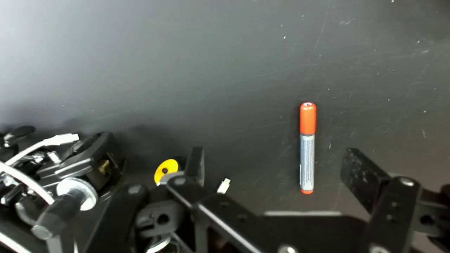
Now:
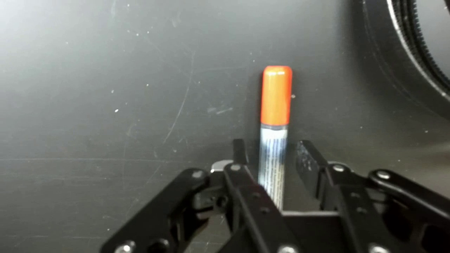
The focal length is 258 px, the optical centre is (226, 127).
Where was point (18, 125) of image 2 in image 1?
[226, 61]
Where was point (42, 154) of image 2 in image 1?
[241, 76]
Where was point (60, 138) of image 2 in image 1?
[251, 63]
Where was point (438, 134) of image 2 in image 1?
out of view
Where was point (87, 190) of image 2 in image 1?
[268, 94]
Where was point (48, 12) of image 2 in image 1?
out of view
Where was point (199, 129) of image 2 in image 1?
[335, 37]
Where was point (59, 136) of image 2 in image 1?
[251, 62]
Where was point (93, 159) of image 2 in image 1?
[271, 72]
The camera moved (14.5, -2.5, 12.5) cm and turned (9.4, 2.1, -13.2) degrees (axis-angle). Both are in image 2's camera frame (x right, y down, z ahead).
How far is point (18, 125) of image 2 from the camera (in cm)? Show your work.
Same point in image 1: (226, 61)
Lens distortion: small
Corrected for the turn = (226, 61) rotated by (-9.4, -2.1, 13.2) degrees = (227, 105)
Shift in x = 227 - 18 = 209 px
Pixels from centre = 227 - 226 = 1 px
Depth = (focal length * move right - pixels from centre * move ahead) / shift = (258 * 14.5 - 1 * 12.5) / 209 = (3741 - 12.5) / 209 = 3728.5 / 209 = 17.8 cm
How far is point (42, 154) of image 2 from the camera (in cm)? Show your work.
Same point in image 1: (241, 76)
Lens distortion: small
Corrected for the turn = (241, 76) rotated by (-9.4, -2.1, 13.2) degrees = (238, 122)
Shift in x = 238 - 42 = 196 px
Pixels from centre = 238 - 226 = 12 px
Depth = (focal length * move right - pixels from centre * move ahead) / shift = (258 * 14.5 - 12 * 12.5) / 196 = (3741 - 150) / 196 = 3591 / 196 = 18.3 cm
